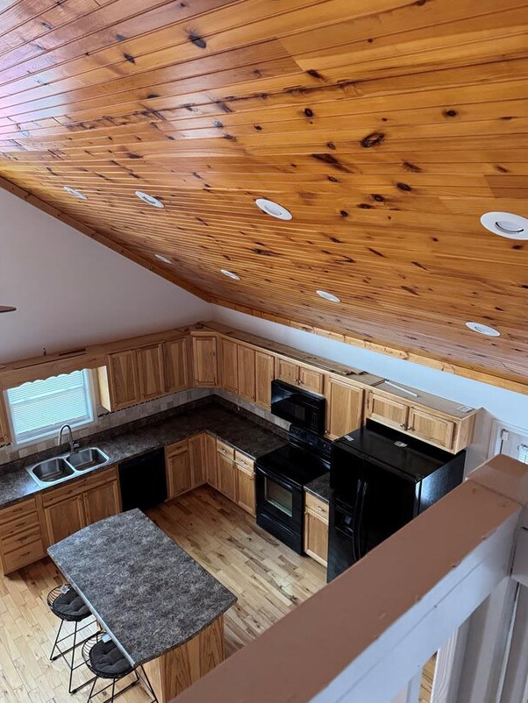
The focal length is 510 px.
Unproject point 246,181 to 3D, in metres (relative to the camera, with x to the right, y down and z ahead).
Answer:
(-0.07, -0.70, 2.10)

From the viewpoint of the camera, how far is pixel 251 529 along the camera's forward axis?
5684mm

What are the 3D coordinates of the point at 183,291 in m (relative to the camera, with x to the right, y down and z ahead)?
(-1.01, -0.76, 6.43)

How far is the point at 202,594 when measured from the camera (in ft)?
12.1

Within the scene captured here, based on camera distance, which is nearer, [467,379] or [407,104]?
[407,104]

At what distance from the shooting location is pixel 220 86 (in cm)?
144

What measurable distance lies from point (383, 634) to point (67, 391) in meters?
5.58

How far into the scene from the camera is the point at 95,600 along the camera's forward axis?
363 centimetres

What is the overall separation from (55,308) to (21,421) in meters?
1.24

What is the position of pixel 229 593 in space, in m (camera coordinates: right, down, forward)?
(-0.25, 1.76, 3.72)

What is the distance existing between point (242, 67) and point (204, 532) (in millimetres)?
5146

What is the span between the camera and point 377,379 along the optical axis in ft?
15.4

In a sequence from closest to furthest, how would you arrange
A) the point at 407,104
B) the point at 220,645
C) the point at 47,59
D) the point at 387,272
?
1. the point at 407,104
2. the point at 47,59
3. the point at 387,272
4. the point at 220,645

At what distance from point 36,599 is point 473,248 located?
4.92 m

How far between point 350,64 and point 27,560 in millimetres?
5435

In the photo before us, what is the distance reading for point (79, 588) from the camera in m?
3.74

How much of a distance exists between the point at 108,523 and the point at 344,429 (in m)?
2.30

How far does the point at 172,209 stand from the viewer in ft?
10.2

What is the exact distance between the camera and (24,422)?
5.41 meters

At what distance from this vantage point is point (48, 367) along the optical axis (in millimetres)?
5172

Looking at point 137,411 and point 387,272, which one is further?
point 137,411

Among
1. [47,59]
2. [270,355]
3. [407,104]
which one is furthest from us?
[270,355]

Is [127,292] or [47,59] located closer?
[47,59]
